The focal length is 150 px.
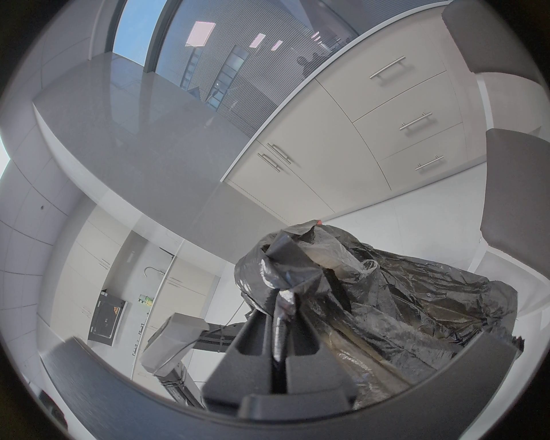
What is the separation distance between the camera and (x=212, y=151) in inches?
37.92

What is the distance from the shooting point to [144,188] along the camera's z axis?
0.63 m

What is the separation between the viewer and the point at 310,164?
69.8 cm

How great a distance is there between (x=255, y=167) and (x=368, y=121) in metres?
0.59

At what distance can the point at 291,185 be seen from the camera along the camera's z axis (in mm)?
849

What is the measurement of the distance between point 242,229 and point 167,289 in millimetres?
1738

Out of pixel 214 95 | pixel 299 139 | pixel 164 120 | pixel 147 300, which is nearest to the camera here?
pixel 299 139

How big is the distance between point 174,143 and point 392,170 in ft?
4.15

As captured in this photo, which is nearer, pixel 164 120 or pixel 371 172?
pixel 371 172

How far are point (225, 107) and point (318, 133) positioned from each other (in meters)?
0.97

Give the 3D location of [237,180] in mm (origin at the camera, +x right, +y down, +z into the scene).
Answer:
(-240, -260, 932)

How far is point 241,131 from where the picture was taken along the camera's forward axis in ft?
3.93

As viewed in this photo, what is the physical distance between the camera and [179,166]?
782 millimetres

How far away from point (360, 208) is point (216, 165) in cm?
102.6

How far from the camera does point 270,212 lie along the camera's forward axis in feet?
3.73

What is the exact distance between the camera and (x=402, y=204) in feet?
2.23

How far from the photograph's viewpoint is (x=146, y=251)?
1.94 metres

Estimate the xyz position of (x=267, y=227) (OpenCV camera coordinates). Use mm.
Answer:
(-56, 47, 1084)

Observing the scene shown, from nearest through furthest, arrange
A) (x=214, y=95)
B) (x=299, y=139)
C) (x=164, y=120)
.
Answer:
(x=299, y=139) < (x=164, y=120) < (x=214, y=95)

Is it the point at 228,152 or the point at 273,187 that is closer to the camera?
the point at 273,187

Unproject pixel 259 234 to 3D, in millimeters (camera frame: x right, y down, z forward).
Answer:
(-107, 98, 1027)

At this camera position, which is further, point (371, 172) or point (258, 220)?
point (258, 220)

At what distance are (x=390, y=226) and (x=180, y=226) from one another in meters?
1.15
